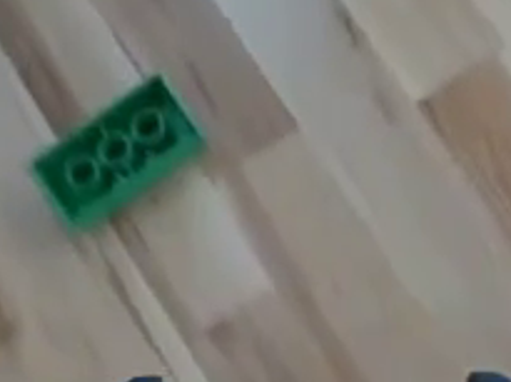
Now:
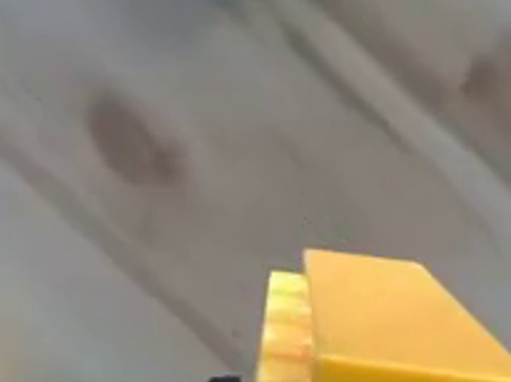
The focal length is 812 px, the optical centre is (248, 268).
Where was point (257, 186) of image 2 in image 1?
[62, 362]
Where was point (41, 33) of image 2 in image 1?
out of view
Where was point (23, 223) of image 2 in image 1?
out of view
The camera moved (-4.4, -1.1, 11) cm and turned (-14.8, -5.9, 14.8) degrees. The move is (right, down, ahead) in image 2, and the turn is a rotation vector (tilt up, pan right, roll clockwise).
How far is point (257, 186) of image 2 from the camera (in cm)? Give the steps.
Same point in image 1: (62, 362)
Lens distortion: small
Without the rotation = (62, 362) rotated by (14.8, 5.9, -14.8) degrees = (151, 186)
Shift in x = 151 − 257 = -106 px
Pixels from centre = 151 − 248 = -97 px
Depth = (focal length × move right − pixels from centre × move ahead) / shift = (812 × (-4.4) − (-97) × 11) / (-106) = (-3572.8 − (-1067)) / (-106) = -2505.8 / (-106) = 23.6 cm
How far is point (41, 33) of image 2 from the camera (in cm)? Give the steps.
Same point in image 1: out of view, so can't triangulate
Depth by eye ≈ 23.8 cm
